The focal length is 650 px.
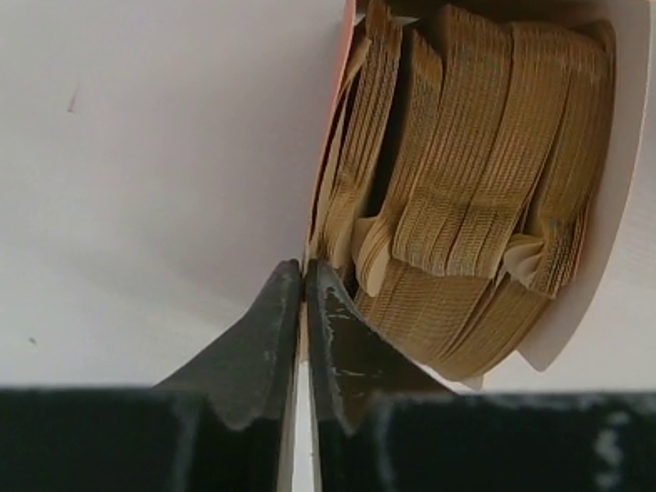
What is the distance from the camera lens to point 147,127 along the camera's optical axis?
0.841ft

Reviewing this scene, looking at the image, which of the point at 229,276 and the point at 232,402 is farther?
the point at 229,276

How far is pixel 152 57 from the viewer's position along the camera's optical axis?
0.250m

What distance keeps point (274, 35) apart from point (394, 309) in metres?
0.127

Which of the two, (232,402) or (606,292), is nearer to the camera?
(232,402)

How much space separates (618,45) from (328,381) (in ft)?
0.306

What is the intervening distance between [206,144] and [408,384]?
19.2cm

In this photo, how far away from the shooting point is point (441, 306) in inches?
6.65

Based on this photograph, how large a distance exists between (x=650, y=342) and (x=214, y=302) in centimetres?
17.2

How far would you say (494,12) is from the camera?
0.142 meters

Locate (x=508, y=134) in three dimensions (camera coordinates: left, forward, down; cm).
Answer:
(-3.8, 13.6, -2.4)

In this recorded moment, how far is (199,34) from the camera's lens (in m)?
0.246

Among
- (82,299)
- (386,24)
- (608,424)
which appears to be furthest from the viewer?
(82,299)

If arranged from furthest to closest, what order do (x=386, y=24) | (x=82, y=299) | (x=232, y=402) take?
1. (x=82, y=299)
2. (x=386, y=24)
3. (x=232, y=402)

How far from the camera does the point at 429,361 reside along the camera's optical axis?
0.189 meters

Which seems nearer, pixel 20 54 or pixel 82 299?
pixel 20 54

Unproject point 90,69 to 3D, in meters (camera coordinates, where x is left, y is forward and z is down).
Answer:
(0.095, 0.253, -0.071)

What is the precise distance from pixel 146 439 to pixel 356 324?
0.073m

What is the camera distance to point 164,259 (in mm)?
269

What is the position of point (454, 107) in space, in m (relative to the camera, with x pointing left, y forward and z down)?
(-0.027, 0.136, -0.029)

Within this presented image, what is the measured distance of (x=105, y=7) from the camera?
9.71 inches

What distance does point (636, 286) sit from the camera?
25.1cm

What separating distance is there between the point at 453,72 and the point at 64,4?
7.21 inches
